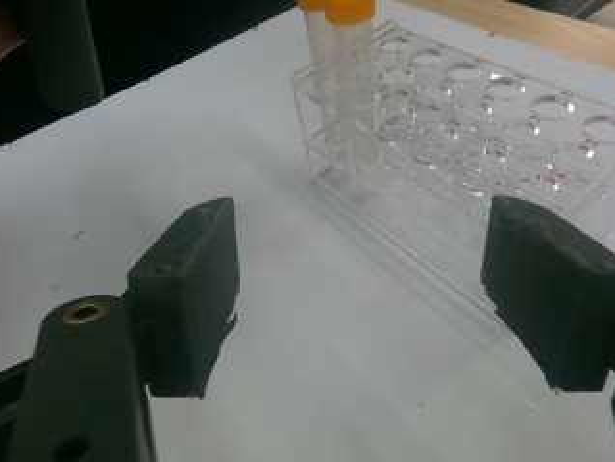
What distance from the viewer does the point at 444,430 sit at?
168 millimetres

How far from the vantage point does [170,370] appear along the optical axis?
75mm

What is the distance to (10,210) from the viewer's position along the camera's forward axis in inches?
12.05

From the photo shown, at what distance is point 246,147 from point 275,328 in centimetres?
15.0

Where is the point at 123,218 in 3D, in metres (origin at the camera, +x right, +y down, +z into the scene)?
(-0.121, -0.008, 0.282)

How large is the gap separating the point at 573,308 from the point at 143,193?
10.98 inches

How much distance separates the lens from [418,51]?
225 mm

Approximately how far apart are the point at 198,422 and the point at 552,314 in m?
0.162

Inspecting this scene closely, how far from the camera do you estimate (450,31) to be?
0.370 metres

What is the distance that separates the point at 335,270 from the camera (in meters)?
0.228

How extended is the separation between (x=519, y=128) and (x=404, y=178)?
0.054 meters

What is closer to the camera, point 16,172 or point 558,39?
point 16,172

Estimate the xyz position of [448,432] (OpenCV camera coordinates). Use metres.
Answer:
(0.058, 0.082, 0.167)

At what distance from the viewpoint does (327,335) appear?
20.4 centimetres

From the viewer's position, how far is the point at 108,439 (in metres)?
0.049

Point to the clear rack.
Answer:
(502, 145)

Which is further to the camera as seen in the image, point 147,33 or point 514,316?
point 147,33

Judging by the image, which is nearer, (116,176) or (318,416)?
(318,416)
